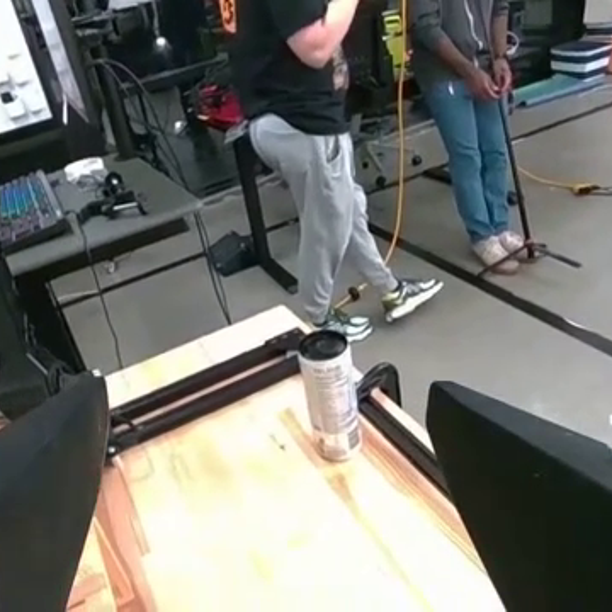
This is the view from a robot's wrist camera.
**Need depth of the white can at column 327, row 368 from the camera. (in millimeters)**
583

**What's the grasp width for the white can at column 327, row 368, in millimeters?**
54

